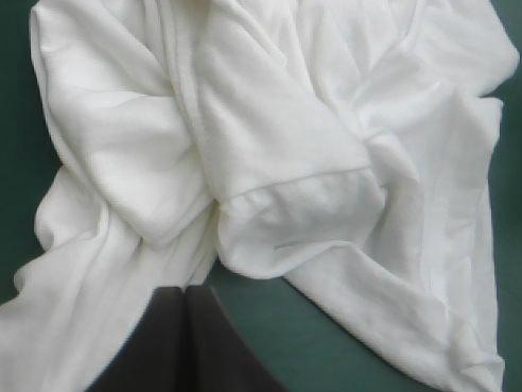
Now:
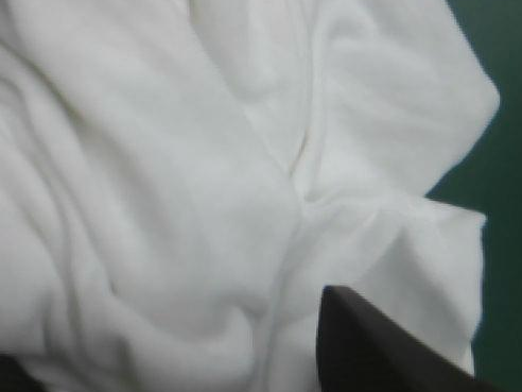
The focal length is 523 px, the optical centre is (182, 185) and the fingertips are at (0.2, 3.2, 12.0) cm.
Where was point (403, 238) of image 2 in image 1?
[455, 96]
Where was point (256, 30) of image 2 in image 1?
out of view
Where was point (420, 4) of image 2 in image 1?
out of view
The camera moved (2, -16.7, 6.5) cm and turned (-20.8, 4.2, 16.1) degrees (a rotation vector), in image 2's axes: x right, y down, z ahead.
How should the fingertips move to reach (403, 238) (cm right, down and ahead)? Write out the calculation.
Same point in image 1: (455, 96)
Lens distortion: small
Corrected for the turn = (455, 96) rotated by (20.8, -4.2, -16.1) degrees = (381, -195)
Shift in y = -195 - 238 = -433 px
Pixels from centre = -195 - 185 = -380 px
Depth = (focal length * move down - pixels from centre * move ahead) / shift = (523 * (-16.7) - (-380) * 6.5) / (-433) = (-8734.1 - (-2470)) / (-433) = -6264.1 / (-433) = 14.5 cm
Right of the camera = (x - centre x) * depth / focal length = (403 - 182) * 14.5 / 523 = 6.1 cm
Down from the camera = (y - centre y) * depth / focal length = (238 - 185) * 14.5 / 523 = 1.5 cm
From the fingertips = (right, down, depth) - fingertips = (6.1, 1.5, 14.5) - (0.2, 3.2, 12.0) = (5.9, -1.7, 2.5) cm
Would the fingertips close on that exact spot? no
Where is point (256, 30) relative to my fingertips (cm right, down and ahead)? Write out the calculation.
Same point in image 1: out of view, so can't triangulate
Estimated depth: about 12.4 cm
Right of the camera = (x - centre x) * depth / focal length = (256 - 182) * 12.4 / 523 = 1.8 cm
Down from the camera = (y - centre y) * depth / focal length = (30 - 185) * 12.4 / 523 = -3.7 cm
From the fingertips = (right, down, depth) - fingertips = (1.8, -3.7, 12.4) - (0.2, 3.2, 12.0) = (1.6, -6.9, 0.4) cm
Would the fingertips close on that exact spot? no
